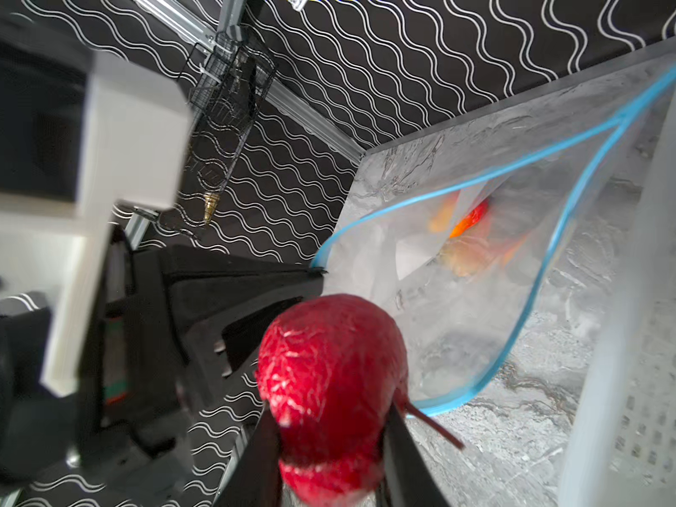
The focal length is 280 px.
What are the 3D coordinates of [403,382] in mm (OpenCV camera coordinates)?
(20, 37, 88)

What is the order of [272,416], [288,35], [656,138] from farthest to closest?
[288,35]
[656,138]
[272,416]

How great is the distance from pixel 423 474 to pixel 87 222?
97 millimetres

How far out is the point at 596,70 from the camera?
1.139 ft

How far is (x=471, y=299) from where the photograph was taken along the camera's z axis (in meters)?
0.355

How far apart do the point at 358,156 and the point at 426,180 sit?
0.329 m

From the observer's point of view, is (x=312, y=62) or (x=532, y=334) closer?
(x=532, y=334)

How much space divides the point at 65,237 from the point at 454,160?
1.605 feet

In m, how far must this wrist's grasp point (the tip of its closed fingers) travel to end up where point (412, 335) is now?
0.332

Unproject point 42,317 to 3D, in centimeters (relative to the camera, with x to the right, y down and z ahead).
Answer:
(-10.8, 2.2, 10.0)

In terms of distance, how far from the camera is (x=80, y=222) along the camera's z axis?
6.8 cm

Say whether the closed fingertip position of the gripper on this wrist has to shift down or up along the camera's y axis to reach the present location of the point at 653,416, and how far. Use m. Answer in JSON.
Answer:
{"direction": "down", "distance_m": 0.033}

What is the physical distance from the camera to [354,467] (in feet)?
0.240

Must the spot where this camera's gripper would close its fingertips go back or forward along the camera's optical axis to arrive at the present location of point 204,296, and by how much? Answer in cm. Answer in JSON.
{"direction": "forward", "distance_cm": 2.0}

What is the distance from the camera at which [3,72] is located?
4.8 cm

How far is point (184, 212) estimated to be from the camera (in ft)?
1.997

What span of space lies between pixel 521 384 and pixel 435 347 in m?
0.102

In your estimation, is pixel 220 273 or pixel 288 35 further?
pixel 288 35

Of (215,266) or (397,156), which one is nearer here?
(215,266)

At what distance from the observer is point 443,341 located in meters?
0.364

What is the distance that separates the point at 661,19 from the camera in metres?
0.299

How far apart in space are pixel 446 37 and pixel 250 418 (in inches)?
33.11

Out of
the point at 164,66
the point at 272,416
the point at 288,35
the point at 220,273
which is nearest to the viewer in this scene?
the point at 272,416

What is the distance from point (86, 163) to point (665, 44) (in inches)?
19.49

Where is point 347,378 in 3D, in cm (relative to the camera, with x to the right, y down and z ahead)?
(0.2, 3.1, 7.6)

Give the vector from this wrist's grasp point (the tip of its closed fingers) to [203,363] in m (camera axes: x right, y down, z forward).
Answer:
(-0.053, -0.004, 0.025)

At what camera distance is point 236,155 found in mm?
613
